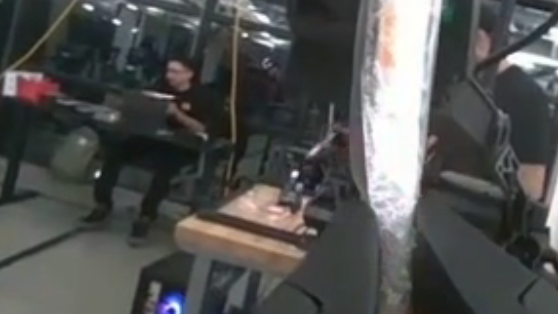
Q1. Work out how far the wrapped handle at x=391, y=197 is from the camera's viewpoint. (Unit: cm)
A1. It's 9.8 cm away.

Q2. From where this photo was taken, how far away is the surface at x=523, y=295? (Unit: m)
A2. It's roughly 0.070 m from the lens.

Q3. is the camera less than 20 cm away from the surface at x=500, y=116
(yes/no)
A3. no

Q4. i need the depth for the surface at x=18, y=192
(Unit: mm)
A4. Around 4756 mm.

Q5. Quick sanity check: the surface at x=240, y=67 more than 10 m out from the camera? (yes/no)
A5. no

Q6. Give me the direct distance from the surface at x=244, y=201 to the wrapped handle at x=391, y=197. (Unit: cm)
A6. They're about 218.4 cm apart.

